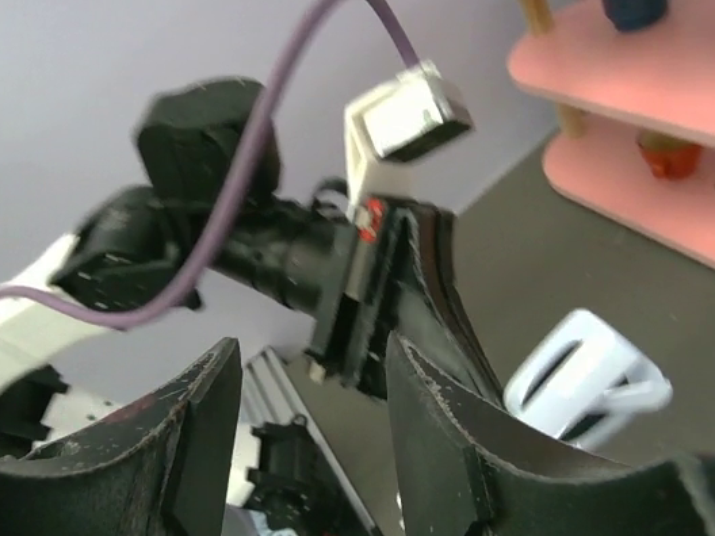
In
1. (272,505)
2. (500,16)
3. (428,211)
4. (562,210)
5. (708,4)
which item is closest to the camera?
(428,211)

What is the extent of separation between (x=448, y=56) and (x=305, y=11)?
22.8cm

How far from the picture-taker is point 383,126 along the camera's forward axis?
25.1 cm

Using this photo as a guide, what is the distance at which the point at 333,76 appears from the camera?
71.1cm

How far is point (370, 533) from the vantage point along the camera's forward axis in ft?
1.84

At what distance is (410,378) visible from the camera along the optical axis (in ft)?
0.37

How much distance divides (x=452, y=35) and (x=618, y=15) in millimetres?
243

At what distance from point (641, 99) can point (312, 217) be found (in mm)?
383

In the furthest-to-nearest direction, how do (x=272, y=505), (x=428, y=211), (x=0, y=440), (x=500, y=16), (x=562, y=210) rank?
(x=500, y=16) → (x=562, y=210) → (x=272, y=505) → (x=0, y=440) → (x=428, y=211)

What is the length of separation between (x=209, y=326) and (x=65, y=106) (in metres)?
0.36

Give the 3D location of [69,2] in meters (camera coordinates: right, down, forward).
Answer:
(-0.308, -0.285, 0.549)

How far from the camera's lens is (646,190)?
648mm

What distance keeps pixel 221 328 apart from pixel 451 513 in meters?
0.77

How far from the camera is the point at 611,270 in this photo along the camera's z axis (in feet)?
2.08

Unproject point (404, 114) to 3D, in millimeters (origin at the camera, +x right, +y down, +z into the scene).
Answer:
(21, -71, 247)

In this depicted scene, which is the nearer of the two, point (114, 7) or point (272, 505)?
point (272, 505)

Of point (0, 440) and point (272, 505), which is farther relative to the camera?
point (272, 505)

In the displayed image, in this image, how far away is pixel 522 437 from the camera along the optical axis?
0.08m

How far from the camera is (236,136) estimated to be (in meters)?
0.25

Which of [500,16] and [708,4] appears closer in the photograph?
[708,4]

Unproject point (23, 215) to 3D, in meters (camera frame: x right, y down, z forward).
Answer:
(-0.403, -0.063, 0.615)

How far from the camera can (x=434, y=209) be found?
0.28 m

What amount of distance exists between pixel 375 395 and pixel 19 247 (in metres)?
0.56
